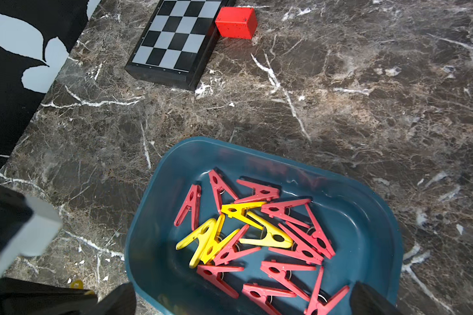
Hand placement for shoving the red clothespin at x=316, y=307 away from the gripper: right or left side of it, from the camera's view? -> left
To centre the red clothespin, which direction would be productive to pan, right or left? -> right
If the arm drove the camera straight at either of the red block at x=236, y=19 or the red clothespin at the same speed, which would leave more time to stop before impact? -> the red block
Suppose a sound pulse were emitted from the camera. Which would it hit later, the red block at x=236, y=19 or the red clothespin? -> the red block
